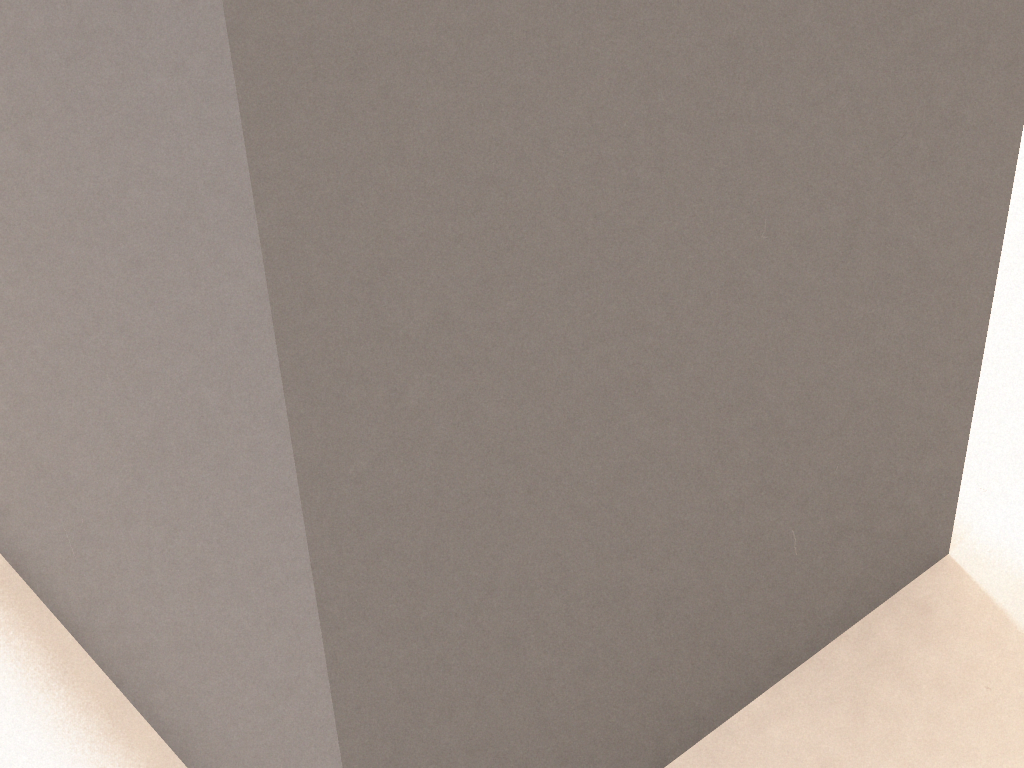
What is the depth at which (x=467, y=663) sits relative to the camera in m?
0.285

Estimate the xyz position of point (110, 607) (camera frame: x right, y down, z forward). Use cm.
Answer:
(-9.7, 5.4, 35.7)

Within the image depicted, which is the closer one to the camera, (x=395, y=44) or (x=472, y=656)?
(x=395, y=44)

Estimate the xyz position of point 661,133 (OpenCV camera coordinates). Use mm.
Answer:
(26, -44, 256)

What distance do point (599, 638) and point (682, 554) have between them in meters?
0.026

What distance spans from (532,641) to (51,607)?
0.566 ft

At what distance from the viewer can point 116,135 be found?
234 mm

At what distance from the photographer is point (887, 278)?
32.8 centimetres

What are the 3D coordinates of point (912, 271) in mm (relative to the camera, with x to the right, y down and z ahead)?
(91, -26, 334)

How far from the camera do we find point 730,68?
261mm

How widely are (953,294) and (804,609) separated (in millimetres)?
86

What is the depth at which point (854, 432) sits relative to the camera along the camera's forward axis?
34.8 centimetres

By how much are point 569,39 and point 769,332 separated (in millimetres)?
97

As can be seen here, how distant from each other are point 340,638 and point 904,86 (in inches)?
6.23

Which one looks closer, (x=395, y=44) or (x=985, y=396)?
(x=395, y=44)

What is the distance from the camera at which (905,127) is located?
12.09 inches

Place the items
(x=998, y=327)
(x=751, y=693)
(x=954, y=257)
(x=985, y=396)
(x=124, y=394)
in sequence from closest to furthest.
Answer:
(x=124, y=394)
(x=954, y=257)
(x=751, y=693)
(x=985, y=396)
(x=998, y=327)

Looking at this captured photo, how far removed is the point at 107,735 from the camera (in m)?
0.372

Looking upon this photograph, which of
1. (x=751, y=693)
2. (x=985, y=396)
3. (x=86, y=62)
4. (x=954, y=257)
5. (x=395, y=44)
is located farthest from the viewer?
(x=985, y=396)

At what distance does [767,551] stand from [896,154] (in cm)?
9.7

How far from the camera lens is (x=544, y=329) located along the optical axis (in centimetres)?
25.8

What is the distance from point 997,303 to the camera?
521 mm
